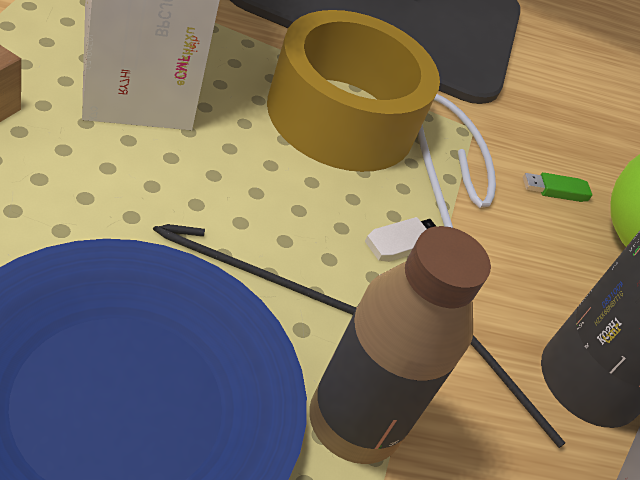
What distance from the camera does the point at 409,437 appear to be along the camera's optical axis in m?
0.41

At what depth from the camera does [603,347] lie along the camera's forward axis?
41.5 centimetres

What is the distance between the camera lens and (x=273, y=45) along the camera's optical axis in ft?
1.94

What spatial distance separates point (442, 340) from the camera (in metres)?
0.33

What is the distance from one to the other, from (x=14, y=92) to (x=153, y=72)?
7.7cm

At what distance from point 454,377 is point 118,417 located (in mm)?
174

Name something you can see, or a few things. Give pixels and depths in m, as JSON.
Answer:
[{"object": "bottle", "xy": [400, 347], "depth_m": 0.329}]

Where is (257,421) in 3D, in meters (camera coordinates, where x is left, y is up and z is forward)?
(0.028, -0.081, 0.378)

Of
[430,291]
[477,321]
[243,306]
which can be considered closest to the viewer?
[430,291]

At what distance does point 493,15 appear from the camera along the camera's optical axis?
68.2cm

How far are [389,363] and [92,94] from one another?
248 millimetres

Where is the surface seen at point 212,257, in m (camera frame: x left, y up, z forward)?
(0.057, -0.009, 0.447)

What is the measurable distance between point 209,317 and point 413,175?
188mm

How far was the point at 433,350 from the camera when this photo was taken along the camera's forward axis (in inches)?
12.93

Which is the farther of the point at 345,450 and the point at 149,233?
the point at 149,233

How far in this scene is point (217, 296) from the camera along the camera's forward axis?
41.3 cm

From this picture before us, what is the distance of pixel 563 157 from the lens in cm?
59.7

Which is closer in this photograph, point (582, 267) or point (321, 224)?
point (321, 224)
